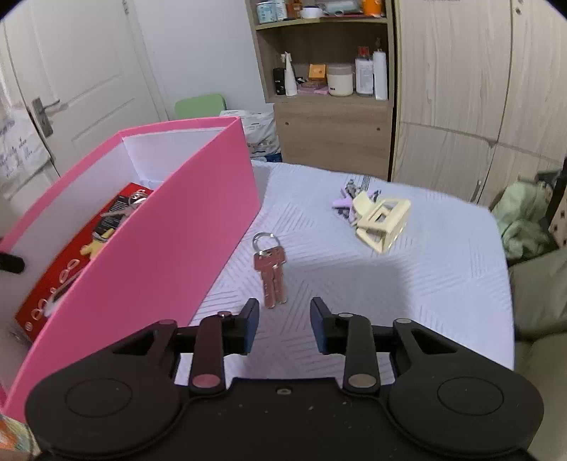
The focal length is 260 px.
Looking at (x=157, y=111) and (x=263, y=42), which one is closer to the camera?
(x=263, y=42)

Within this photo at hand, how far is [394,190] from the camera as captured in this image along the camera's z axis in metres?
0.288

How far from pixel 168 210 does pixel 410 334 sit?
0.150 metres

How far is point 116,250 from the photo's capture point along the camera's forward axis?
0.404 ft

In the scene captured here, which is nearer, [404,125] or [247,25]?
[404,125]

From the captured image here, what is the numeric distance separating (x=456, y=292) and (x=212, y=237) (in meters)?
0.214

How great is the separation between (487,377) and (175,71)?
5.607ft

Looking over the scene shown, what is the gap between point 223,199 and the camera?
0.711 ft

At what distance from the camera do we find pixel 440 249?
0.223m

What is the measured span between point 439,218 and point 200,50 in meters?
1.452

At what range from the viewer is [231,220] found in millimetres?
236

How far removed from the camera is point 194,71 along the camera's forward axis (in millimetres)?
1196

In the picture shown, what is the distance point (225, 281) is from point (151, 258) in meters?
0.090

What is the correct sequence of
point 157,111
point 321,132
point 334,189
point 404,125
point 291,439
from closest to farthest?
1. point 291,439
2. point 334,189
3. point 404,125
4. point 321,132
5. point 157,111

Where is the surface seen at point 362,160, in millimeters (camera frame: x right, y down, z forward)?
(303, -318, 946)

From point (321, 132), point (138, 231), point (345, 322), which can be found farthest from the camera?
point (321, 132)

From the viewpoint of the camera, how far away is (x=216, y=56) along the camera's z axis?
110.4cm

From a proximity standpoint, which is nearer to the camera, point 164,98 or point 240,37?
point 240,37

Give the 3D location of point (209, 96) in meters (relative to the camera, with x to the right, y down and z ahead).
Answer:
(-0.412, -0.829, 1.278)

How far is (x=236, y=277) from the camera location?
0.232 m

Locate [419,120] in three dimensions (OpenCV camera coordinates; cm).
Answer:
(44.6, -40.6, 71.8)

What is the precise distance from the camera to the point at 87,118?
3.019ft

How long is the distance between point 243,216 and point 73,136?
4.037ft
